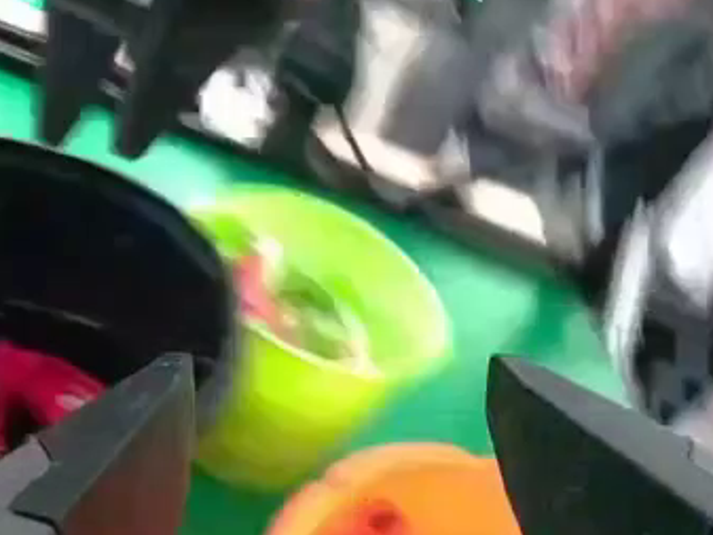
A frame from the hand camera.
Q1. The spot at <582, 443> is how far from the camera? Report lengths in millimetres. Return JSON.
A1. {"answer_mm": 80}

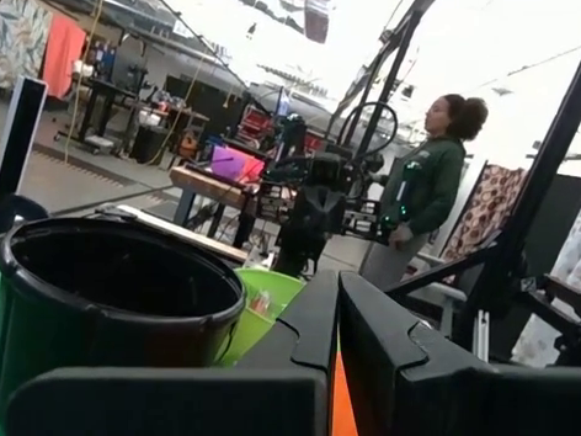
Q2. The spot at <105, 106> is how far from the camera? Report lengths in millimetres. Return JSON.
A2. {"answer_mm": 5051}

